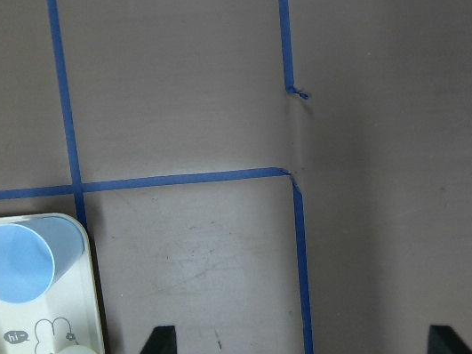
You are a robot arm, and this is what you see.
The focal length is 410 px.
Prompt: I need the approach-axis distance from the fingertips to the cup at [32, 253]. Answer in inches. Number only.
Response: 11.1

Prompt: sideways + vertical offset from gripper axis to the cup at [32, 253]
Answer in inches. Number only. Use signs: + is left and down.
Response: [11.0, 1.9]

